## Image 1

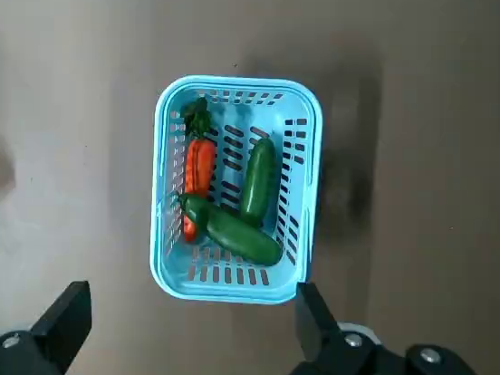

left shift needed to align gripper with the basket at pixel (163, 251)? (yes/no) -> Yes
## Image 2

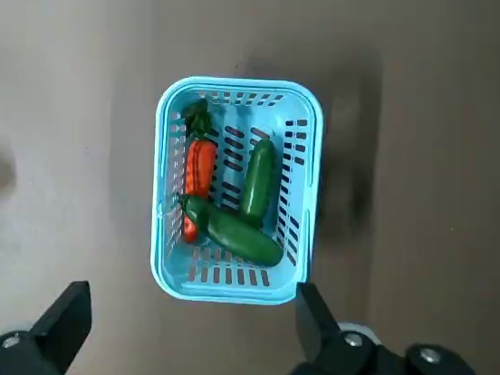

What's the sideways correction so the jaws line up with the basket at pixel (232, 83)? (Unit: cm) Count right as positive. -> 2.8
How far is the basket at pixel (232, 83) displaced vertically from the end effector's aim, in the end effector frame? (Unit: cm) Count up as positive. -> 11.7
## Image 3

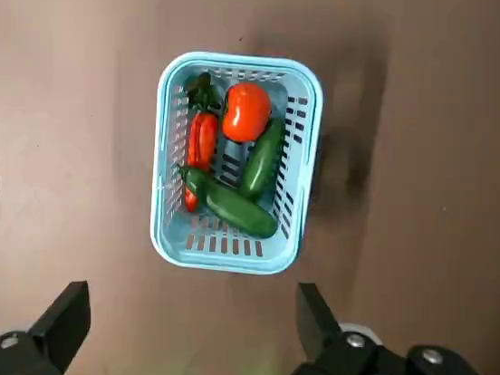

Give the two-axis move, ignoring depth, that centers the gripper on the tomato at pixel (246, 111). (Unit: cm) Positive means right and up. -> (5.1, 8.6)
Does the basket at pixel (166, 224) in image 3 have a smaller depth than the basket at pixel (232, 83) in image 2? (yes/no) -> No
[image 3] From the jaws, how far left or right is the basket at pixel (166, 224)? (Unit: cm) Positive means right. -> -6.0
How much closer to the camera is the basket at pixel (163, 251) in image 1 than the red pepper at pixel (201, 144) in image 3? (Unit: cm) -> 10.0
